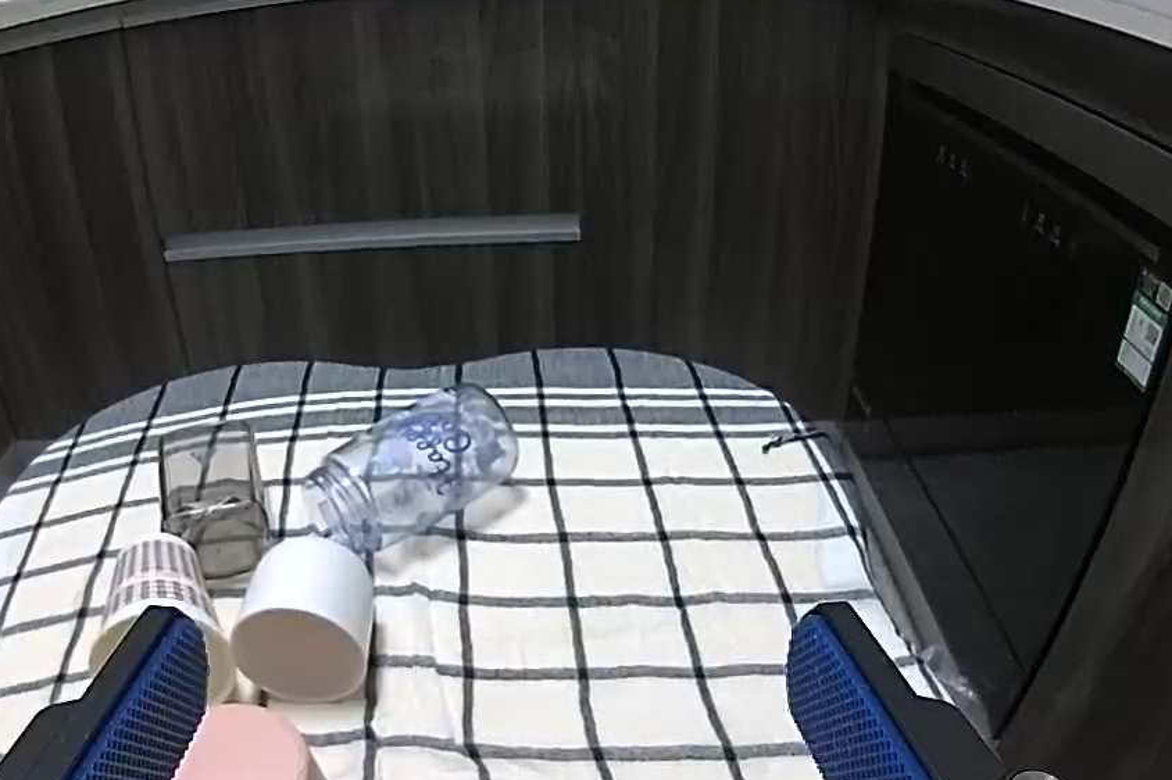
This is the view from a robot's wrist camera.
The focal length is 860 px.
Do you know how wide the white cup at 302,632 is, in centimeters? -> 6.3
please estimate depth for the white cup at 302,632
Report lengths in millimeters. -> 384
